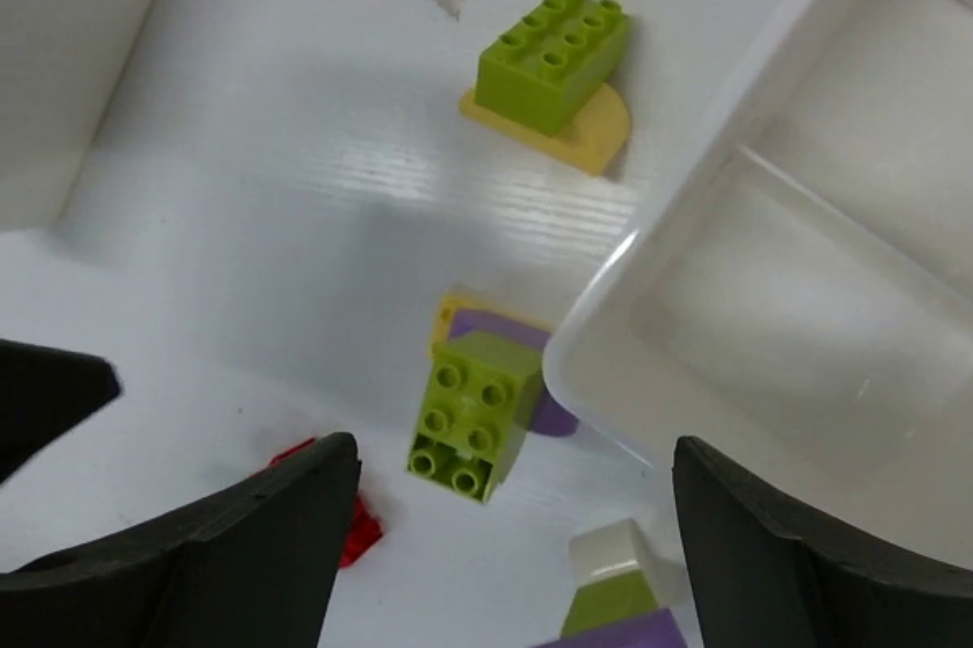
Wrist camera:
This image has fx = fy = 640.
Left/right offset of the lime green brick @ [547, 66] with respect to the end effector? Reply in plain English.

For the lime green brick @ [547, 66]: 0.8 cm to the right.

